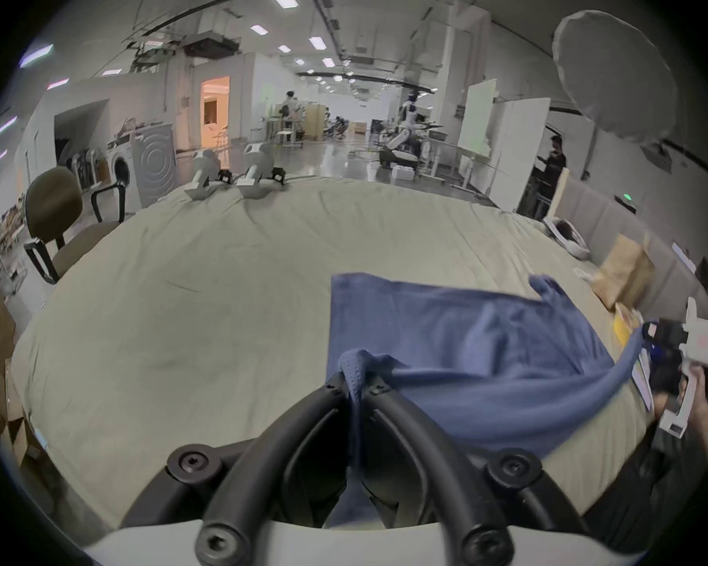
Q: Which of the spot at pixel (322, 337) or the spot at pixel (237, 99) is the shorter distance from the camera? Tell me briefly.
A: The spot at pixel (322, 337), by the look of it.
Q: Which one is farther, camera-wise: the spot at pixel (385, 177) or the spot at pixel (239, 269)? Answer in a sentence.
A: My answer is the spot at pixel (385, 177).
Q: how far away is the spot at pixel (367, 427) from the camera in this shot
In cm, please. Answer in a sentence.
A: It's about 8.2 centimeters away.
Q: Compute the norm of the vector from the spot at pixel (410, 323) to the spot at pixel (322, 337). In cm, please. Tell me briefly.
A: Straight line: 13.1 centimeters.
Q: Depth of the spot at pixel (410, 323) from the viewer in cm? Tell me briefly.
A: Looks like 32.1 centimeters.
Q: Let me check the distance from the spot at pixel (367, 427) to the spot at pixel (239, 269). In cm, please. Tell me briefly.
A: Roughly 36.7 centimeters in a straight line.
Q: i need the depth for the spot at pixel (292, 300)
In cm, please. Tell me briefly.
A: Maybe 33.1 centimeters.
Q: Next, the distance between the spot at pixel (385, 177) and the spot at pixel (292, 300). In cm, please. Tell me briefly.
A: About 343.0 centimeters, straight-line.
